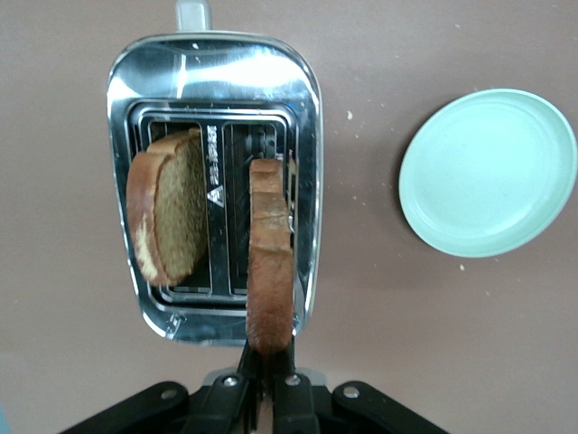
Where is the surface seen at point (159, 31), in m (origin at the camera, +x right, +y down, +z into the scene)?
(-0.146, -0.209, 0.383)

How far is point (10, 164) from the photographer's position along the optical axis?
441 mm

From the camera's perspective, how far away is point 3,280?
0.503 meters

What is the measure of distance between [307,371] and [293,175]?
1.280 feet

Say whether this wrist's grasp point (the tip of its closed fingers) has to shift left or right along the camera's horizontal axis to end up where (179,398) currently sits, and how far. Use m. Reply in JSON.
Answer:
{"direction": "left", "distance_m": 0.025}

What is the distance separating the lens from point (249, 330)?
14.0cm

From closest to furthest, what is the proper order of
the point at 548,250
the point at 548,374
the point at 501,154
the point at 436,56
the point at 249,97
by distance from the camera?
the point at 249,97
the point at 436,56
the point at 501,154
the point at 548,250
the point at 548,374

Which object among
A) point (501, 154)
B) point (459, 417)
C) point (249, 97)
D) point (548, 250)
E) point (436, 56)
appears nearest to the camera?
point (249, 97)

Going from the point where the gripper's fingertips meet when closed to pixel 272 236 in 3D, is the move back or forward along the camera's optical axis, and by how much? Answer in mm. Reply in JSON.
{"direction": "back", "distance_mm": 22}

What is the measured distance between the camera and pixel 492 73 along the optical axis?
387 millimetres

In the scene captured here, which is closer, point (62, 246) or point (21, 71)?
point (21, 71)

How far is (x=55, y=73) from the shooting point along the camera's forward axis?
40.1 centimetres

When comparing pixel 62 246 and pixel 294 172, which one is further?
pixel 62 246

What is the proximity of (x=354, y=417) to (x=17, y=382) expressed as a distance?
0.695m

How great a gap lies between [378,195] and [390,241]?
0.217ft

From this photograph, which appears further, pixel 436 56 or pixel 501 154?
pixel 501 154

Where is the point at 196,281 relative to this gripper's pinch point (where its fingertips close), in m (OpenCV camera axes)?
(-0.069, -0.012, 0.125)

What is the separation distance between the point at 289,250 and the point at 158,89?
6.35 inches

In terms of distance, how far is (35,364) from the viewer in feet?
1.827

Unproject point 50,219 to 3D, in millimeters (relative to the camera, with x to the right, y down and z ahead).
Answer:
(-325, -2, 466)

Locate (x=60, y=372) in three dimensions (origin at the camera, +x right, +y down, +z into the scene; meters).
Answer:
(-0.376, 0.246, 0.562)

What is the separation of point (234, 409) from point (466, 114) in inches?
15.74

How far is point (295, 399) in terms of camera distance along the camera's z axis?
10.6cm

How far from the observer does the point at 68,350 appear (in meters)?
0.544

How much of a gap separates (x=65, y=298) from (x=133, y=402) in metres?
0.499

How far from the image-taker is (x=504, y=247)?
43.7cm

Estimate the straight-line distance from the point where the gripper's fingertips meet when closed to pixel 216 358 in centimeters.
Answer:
41.9
